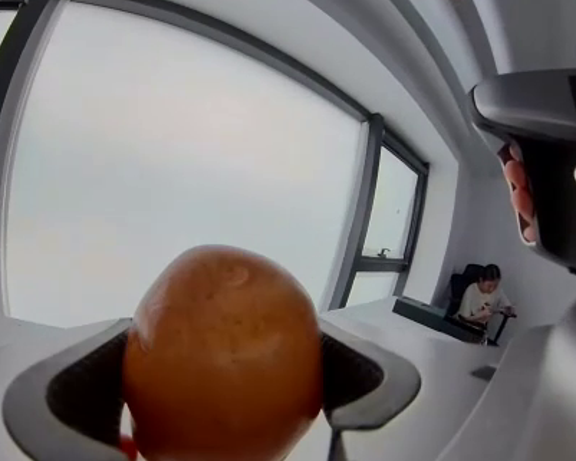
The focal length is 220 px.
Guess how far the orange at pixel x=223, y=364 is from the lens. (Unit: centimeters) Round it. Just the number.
6
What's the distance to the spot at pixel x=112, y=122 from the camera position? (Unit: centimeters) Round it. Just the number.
49
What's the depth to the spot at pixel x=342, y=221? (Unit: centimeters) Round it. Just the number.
131
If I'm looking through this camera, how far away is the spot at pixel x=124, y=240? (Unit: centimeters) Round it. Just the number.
60
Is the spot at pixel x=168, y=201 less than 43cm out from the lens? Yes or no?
no
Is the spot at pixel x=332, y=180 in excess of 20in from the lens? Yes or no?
yes
